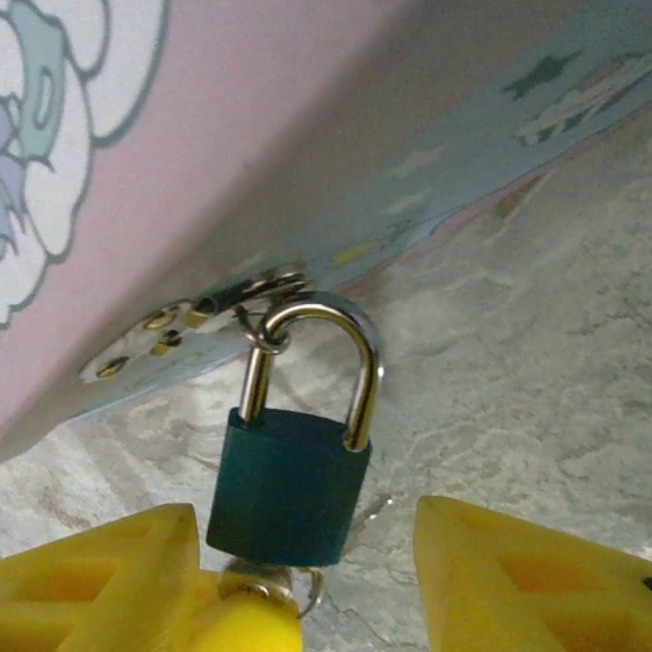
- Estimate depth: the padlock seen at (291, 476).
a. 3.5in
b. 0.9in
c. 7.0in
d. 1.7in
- a. 3.5in
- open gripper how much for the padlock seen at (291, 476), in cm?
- 2.5cm
